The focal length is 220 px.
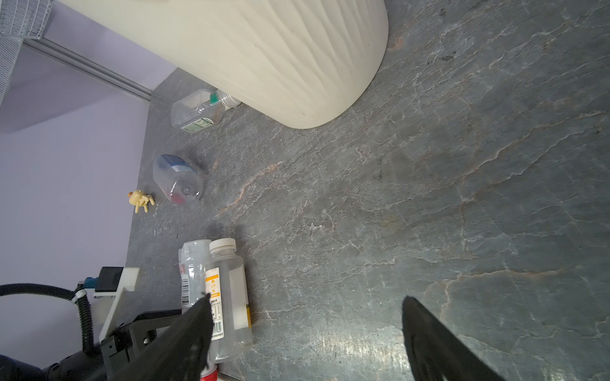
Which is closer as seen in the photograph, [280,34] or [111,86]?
[280,34]

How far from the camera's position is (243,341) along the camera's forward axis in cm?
30.5

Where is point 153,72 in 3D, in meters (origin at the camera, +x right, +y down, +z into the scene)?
(-0.512, -0.375, 0.738)

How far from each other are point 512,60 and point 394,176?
0.148 meters

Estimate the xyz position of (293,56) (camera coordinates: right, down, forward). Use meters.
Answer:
(-0.011, -0.117, 0.200)

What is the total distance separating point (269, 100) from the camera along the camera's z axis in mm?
252

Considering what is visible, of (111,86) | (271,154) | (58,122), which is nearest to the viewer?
(271,154)

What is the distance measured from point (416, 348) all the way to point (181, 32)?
0.226 m

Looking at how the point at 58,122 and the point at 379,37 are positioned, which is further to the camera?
the point at 58,122

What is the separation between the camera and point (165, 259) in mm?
519

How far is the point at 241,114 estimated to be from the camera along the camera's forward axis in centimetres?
44.5

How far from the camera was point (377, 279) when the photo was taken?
9.67 inches

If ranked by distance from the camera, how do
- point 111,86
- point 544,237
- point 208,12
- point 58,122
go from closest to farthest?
point 208,12 → point 544,237 → point 58,122 → point 111,86

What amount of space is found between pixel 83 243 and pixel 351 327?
0.742m

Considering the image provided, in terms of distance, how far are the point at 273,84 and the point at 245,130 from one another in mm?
219

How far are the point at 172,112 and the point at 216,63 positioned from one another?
0.361 metres

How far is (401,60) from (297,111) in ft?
0.463

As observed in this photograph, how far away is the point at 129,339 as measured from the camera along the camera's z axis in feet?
0.992

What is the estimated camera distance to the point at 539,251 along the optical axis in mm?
178

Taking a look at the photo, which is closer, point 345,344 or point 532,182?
point 532,182

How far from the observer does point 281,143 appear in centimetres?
36.6

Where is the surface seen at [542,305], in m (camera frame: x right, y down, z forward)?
(0.187, 0.084, 0.173)

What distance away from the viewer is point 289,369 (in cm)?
29.0
